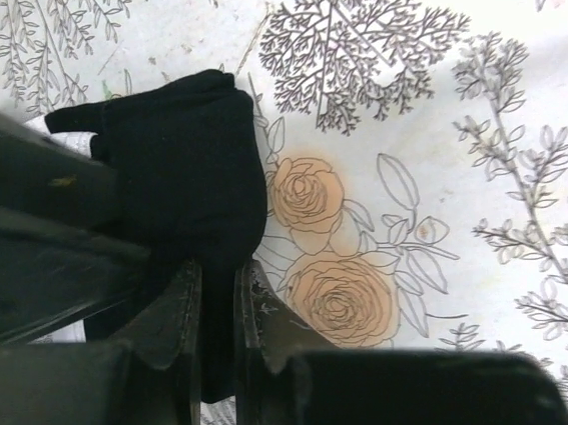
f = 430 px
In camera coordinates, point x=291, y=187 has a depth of 15.2 cm.
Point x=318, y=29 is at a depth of 13.7 cm.
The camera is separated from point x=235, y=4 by 14.1 cm.
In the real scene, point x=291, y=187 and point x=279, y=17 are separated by 5.6 cm, point to point.
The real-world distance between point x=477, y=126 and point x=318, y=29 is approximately 5.6 cm.
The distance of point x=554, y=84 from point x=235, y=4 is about 9.6 cm.
